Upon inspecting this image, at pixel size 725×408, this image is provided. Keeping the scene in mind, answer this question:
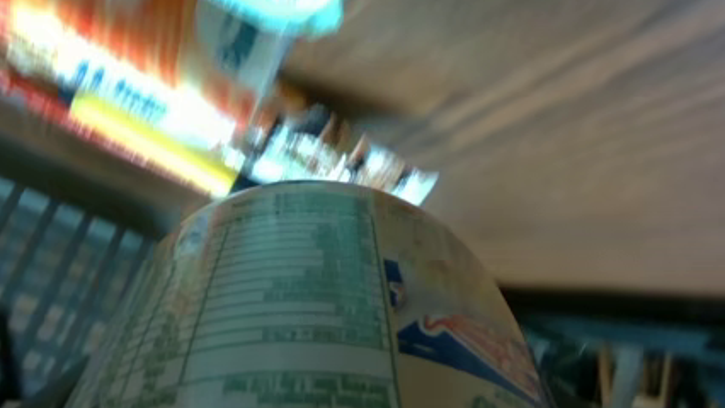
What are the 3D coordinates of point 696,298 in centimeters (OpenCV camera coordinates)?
(17.3, 4.9, 30.5)

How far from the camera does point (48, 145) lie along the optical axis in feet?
1.616

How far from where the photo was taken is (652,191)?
0.212 m

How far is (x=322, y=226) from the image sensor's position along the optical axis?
0.265 ft

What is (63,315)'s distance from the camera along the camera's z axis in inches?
20.78

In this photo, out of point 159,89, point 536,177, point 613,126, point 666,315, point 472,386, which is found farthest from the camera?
point 666,315

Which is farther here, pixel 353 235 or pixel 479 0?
pixel 479 0

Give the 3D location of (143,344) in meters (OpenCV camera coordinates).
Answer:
(-0.028, 0.018, 0.069)

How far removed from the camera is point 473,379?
0.066 metres

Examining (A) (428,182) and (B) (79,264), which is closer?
(A) (428,182)

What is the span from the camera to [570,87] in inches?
6.61

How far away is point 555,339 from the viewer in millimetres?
414

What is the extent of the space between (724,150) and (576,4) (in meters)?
0.076

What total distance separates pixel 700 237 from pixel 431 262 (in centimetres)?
19.8

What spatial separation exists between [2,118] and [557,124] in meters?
0.466

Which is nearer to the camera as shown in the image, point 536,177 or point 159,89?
point 159,89

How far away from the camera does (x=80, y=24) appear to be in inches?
4.66

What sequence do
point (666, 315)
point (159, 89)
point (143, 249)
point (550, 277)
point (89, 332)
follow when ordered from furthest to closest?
point (143, 249) > point (89, 332) > point (550, 277) > point (666, 315) > point (159, 89)

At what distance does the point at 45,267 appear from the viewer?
1.724ft

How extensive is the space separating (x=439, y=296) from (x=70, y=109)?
0.675 feet

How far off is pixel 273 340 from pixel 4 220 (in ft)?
1.855

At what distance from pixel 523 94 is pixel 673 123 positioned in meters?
0.043

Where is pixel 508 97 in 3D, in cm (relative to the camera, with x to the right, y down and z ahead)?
(4.7, -3.5, 18.3)
